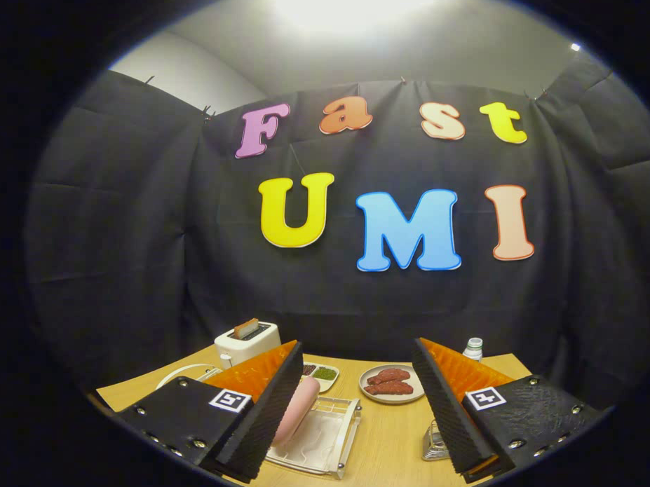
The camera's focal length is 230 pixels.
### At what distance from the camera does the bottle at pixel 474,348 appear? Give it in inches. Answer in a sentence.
The depth of the bottle at pixel 474,348 is 15.2 inches.

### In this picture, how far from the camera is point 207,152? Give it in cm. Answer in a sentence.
Point 207,152 lies at roughly 97.1 centimetres from the camera.

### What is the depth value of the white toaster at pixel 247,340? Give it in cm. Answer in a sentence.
The camera sees the white toaster at pixel 247,340 at a depth of 54.2 centimetres.

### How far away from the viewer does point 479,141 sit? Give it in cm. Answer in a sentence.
The camera is separated from point 479,141 by 63.5 centimetres.

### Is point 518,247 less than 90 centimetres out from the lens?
yes

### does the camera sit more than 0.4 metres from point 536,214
yes

